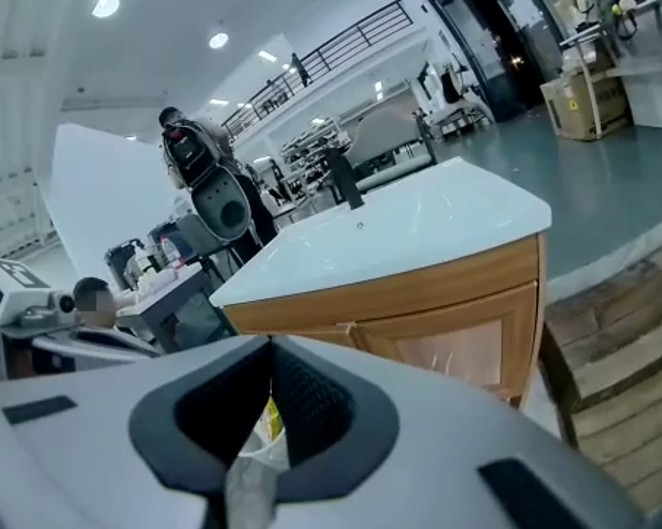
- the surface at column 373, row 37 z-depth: 3711 mm
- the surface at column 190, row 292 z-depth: 914 mm
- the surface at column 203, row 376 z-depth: 63 mm
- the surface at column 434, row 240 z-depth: 283 mm
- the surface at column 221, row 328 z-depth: 1058 mm
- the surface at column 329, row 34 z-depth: 3908 mm
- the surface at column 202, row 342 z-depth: 957 mm
